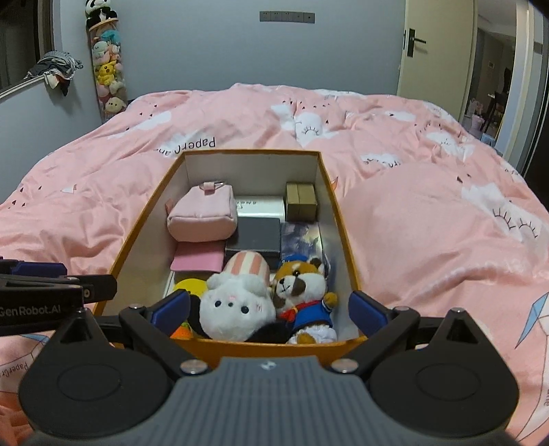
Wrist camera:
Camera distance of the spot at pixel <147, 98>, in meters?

roughly 0.925 meters

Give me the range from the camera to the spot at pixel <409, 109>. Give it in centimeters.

roughly 92.2 centimeters

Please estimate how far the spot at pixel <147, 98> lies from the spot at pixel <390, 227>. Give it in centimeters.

roughly 109.3 centimeters

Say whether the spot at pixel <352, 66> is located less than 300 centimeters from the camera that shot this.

yep

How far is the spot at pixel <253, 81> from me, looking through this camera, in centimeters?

roughly 173.9 centimeters

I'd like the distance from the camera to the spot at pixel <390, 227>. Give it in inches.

roughly 10.4 inches

